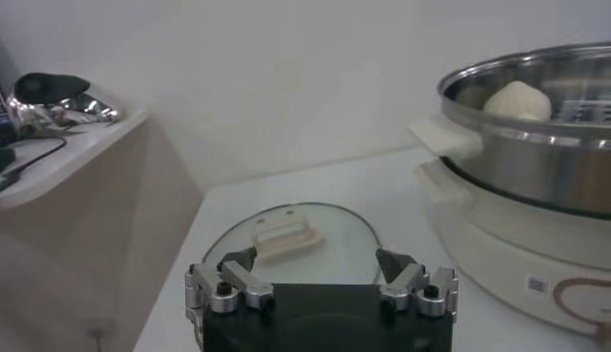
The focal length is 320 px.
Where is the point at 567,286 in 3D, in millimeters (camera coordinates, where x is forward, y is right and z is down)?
(281, 236, 99)

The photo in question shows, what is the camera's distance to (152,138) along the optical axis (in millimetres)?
680

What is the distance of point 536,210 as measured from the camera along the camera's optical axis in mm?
262

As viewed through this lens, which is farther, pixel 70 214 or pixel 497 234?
pixel 70 214

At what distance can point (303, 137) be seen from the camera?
69.2 cm

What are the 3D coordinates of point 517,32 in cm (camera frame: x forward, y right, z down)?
(59.5, 40.4, -27.7)

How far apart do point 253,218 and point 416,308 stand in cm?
46.0

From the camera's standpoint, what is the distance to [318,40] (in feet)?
1.953

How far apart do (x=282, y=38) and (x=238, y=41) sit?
3.28 inches

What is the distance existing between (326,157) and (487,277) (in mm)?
430

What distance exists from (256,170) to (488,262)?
51.1 centimetres

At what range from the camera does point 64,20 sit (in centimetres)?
56.4

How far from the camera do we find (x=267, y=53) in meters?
0.603

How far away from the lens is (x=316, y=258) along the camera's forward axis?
1.525 feet

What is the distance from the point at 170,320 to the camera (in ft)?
1.362

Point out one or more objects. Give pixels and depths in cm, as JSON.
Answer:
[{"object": "cover", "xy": [287, 239], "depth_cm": 46.2}, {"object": "steamer", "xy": [535, 143], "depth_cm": 24.1}]

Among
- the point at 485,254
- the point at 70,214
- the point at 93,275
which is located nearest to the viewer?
the point at 485,254

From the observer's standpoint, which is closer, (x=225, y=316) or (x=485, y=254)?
(x=225, y=316)
